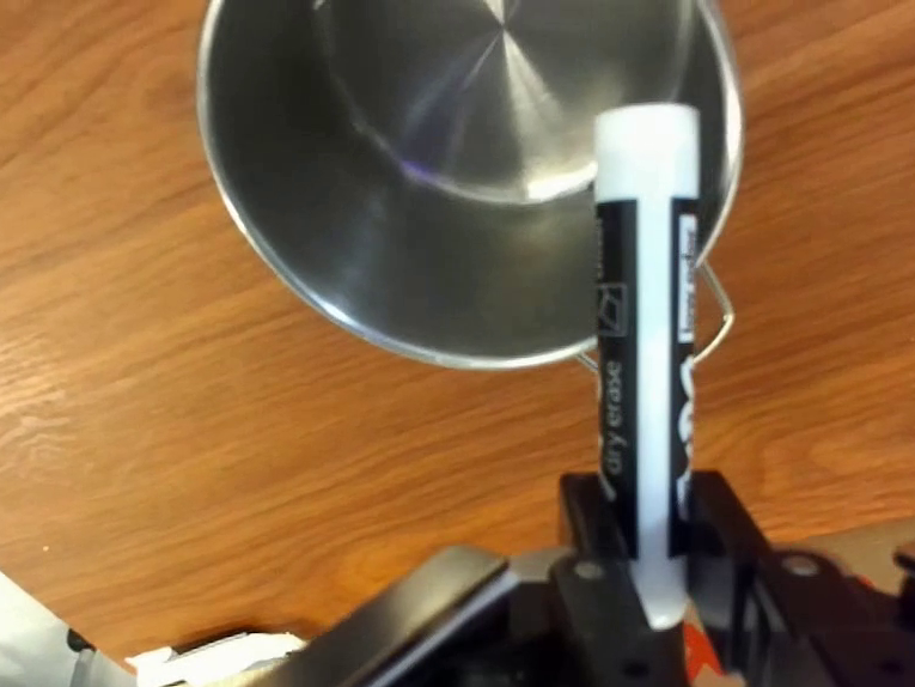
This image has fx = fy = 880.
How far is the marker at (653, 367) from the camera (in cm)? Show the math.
Physical size ≈ 1.6 cm
Endpoints: (601, 367), (691, 367)
Size in the image = 691 - 601 = 90 px
Depth = focal length * physical size / size in the image = 880 * 1.6 / 90 = 15.6 cm
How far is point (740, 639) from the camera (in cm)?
13.1
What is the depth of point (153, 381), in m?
0.294
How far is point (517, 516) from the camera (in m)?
0.320
